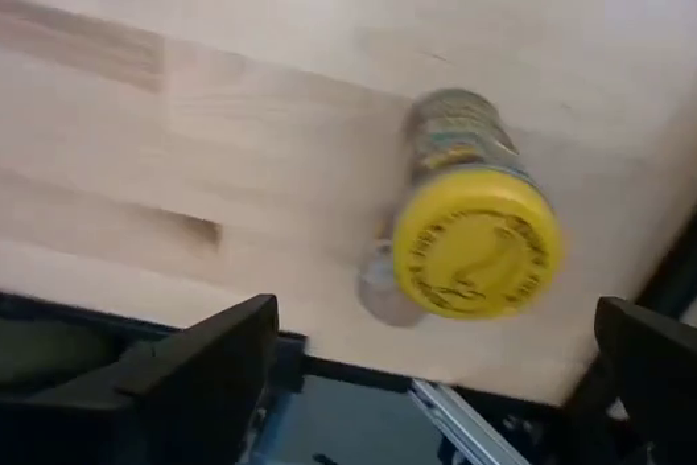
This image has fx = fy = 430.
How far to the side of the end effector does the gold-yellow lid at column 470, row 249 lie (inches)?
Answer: 0.4 in right
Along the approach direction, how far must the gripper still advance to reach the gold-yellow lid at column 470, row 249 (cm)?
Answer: About 1.4 cm
